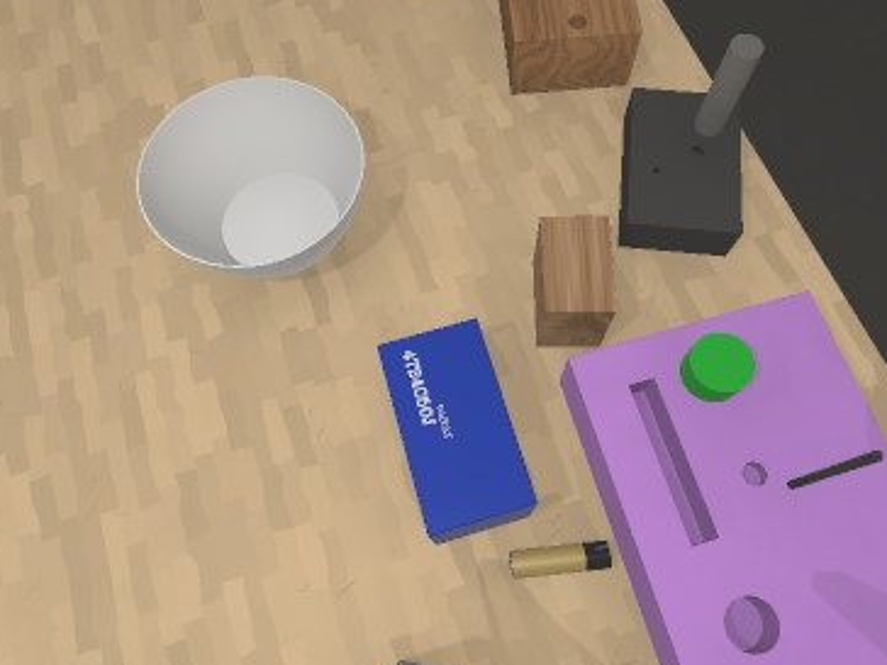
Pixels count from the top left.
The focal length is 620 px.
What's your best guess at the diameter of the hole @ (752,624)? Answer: About 2.5 cm
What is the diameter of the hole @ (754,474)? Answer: About 1.2 cm
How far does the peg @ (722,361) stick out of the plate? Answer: About 1.6 cm
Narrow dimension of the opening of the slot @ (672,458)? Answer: About 1.4 cm
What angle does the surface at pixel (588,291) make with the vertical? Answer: About 90 deg
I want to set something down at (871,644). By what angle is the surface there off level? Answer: About 0 deg
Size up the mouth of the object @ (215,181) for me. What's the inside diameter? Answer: About 12.0 cm
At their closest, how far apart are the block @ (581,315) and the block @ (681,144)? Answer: About 1.9 cm
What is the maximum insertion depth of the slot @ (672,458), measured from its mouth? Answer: About 2.1 cm
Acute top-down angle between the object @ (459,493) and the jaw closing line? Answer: About 73 deg
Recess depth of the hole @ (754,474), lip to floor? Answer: About 0.8 cm
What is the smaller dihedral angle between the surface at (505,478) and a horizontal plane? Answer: About 0 deg
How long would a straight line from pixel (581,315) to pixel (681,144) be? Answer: About 14.0 cm
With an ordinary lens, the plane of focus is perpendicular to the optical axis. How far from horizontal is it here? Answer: About 24 deg
